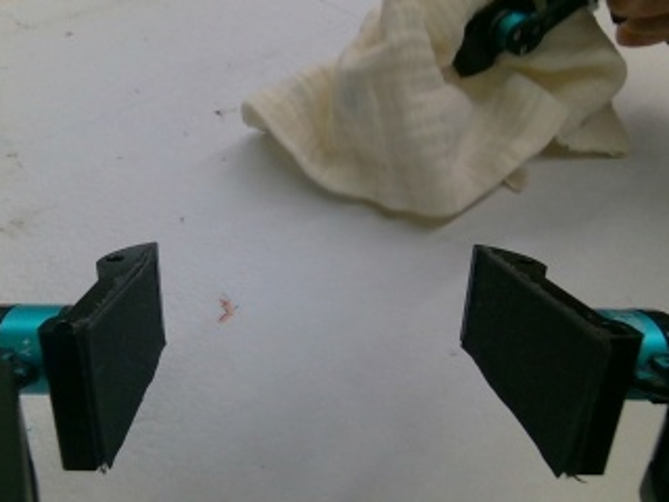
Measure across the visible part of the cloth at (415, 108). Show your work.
Actual size ≈ 20.0 cm
Endpoints: (243, 108), (611, 108)
Size in the image = 611 − 243 = 368 px
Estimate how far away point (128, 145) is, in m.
0.248
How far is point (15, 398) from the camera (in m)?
0.060
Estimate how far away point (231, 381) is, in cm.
16.2
